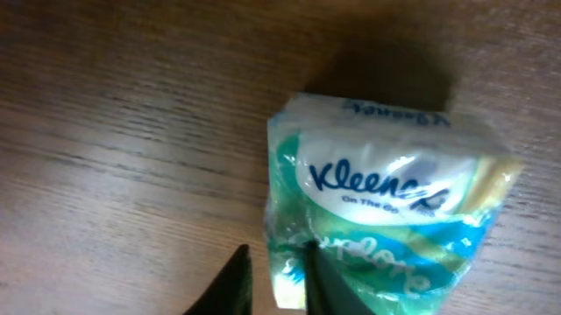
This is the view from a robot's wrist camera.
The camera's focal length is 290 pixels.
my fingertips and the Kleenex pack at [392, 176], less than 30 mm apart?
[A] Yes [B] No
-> B
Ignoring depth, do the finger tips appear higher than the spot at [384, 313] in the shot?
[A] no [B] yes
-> B
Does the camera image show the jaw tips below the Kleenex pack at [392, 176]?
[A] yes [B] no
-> A
